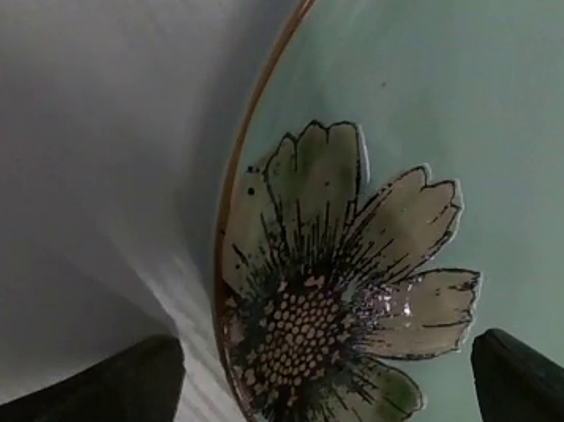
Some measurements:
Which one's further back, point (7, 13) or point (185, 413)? point (185, 413)
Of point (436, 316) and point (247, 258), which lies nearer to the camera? point (247, 258)
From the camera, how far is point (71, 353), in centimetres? 14.4 cm
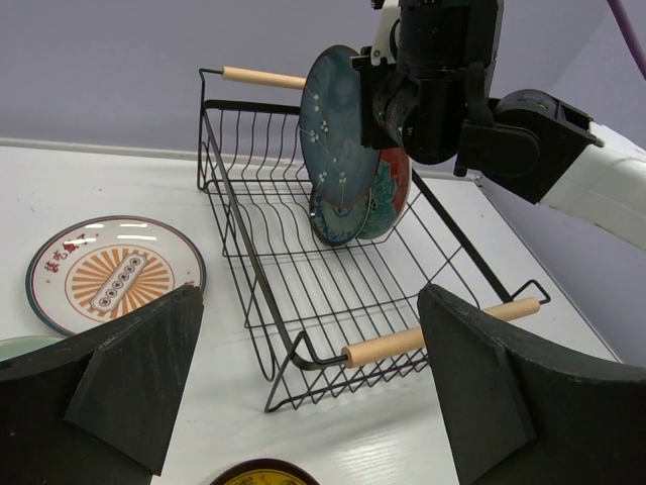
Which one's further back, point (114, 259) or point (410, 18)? point (114, 259)
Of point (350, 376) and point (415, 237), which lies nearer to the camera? point (350, 376)
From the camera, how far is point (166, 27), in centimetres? 56.3 cm
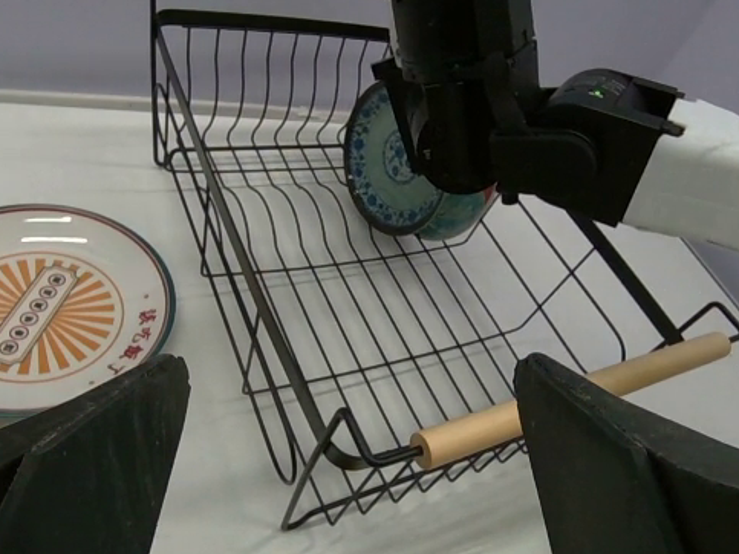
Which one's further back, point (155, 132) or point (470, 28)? point (155, 132)
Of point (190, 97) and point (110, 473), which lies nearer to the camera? point (110, 473)
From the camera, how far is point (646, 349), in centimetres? 66.3 cm
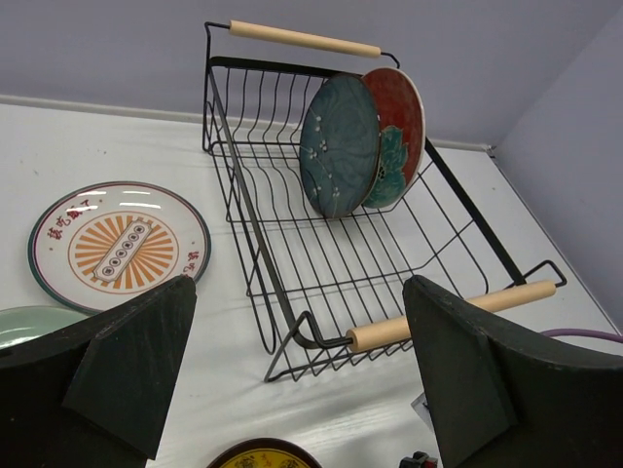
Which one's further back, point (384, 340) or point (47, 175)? point (47, 175)
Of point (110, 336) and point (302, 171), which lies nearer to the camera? point (110, 336)
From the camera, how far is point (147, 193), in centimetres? 51.5 cm
